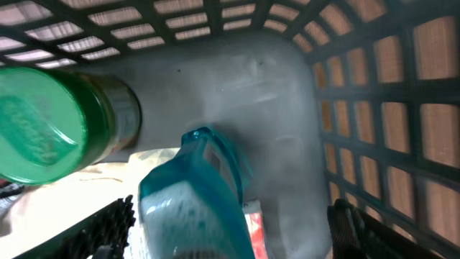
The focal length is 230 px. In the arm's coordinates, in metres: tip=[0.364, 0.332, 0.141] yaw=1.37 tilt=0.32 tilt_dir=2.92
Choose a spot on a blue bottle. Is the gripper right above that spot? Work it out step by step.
Blue bottle: pixel (190, 190)
Going straight down, the gripper lands at: (228, 149)
Gap right in the picture: about -0.014 m
Gap up in the picture: about 0.013 m (measured parallel to the ground, though from here the point appears below the landing spot)
Picture right, in the arm's axes = (cos(yaw), sin(yaw)) = (cos(1.37), sin(1.37)) = (0.199, 0.980)
Picture up, in the arm's axes = (-sin(yaw), cos(yaw)) = (-0.980, 0.199)
Move = gap right * picture right + gap up * picture up = -0.014 * (0.199, 0.980) + 0.013 * (-0.980, 0.199) = (-0.016, -0.011) m
New position = tip + move = (0.364, 0.332) + (-0.016, -0.011) = (0.348, 0.321) m
Distance to move = sqrt((-0.016)^2 + (-0.011)^2) = 0.019 m
Lined up (within 0.02 m)? 0.019 < 0.02, so yes
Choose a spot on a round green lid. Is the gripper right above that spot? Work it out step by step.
Round green lid: pixel (45, 129)
Going straight down, the gripper lands at: (228, 149)
Gap right in the picture: about -0.101 m
Gap up in the picture: about 0.028 m
Picture right, in the arm's axes = (cos(yaw), sin(yaw)) = (cos(1.37), sin(1.37)) = (0.199, 0.980)
Picture up, in the arm's axes = (-sin(yaw), cos(yaw)) = (-0.980, 0.199)
Move = gap right * picture right + gap up * picture up = -0.101 * (0.199, 0.980) + 0.028 * (-0.980, 0.199) = (-0.048, -0.093) m
New position = tip + move = (0.364, 0.332) + (-0.048, -0.093) = (0.316, 0.239) m
Distance to move = sqrt((-0.048)^2 + (-0.093)^2) = 0.105 m
Lined up (within 0.02 m)? 0.105 >= 0.02, so no
